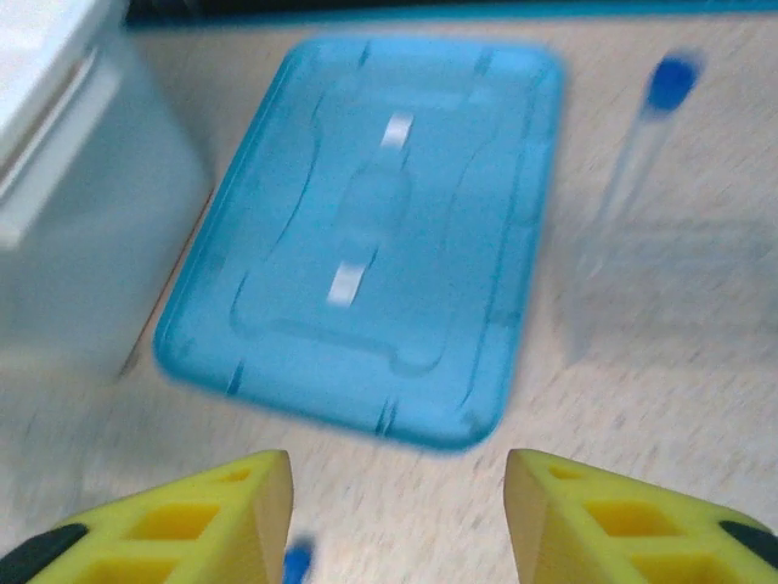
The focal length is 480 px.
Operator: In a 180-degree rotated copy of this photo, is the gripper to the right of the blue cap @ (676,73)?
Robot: yes
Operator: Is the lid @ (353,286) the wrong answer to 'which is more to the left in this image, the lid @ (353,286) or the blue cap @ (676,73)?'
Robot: no
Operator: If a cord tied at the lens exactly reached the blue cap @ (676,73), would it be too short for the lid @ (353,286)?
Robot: yes
